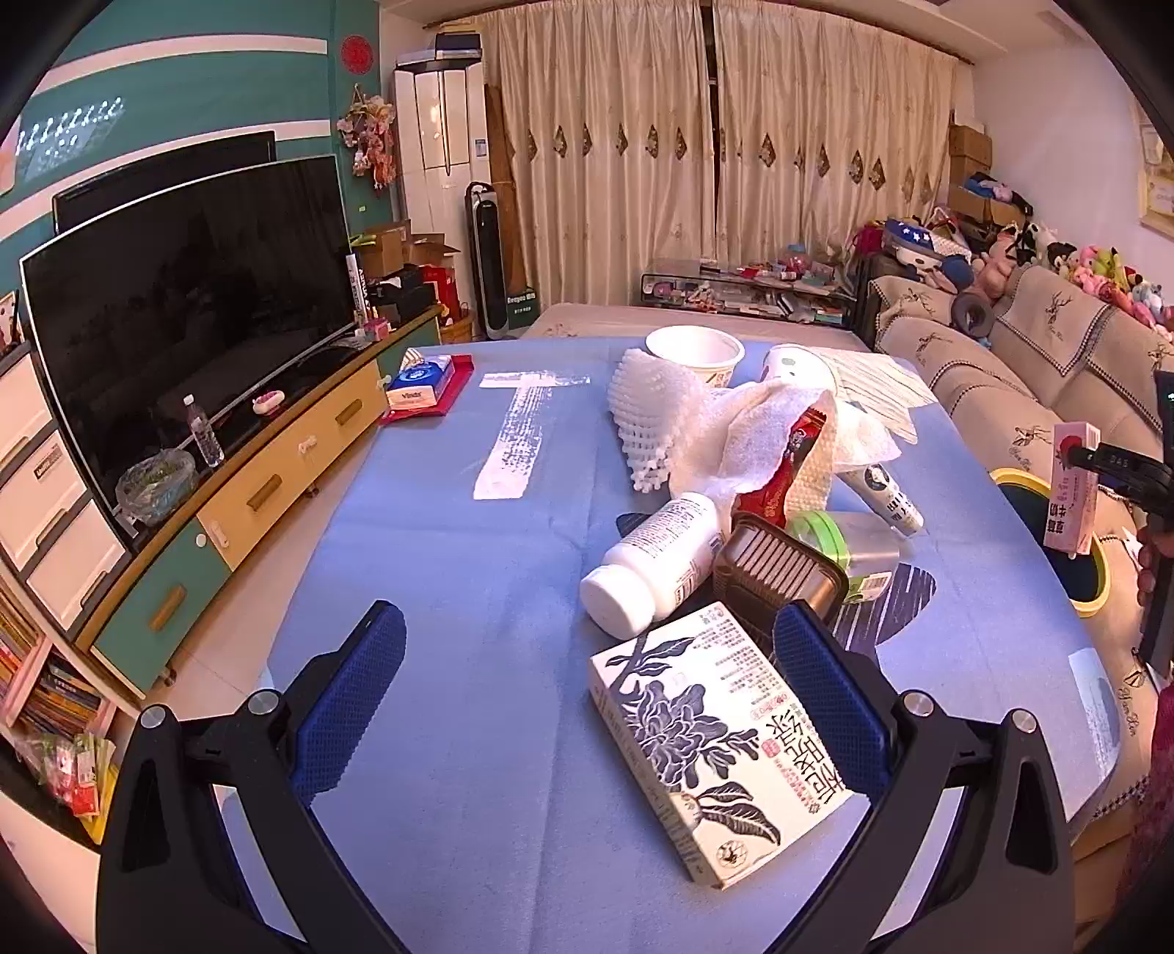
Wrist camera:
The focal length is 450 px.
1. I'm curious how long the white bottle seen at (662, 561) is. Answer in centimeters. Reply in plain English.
Around 8.6 centimetres, longest side.
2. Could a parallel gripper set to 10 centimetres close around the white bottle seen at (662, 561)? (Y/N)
Y
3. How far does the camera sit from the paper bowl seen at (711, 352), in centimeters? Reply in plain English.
Around 43.2 centimetres.
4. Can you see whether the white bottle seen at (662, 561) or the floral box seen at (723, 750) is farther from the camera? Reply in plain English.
It's the white bottle.
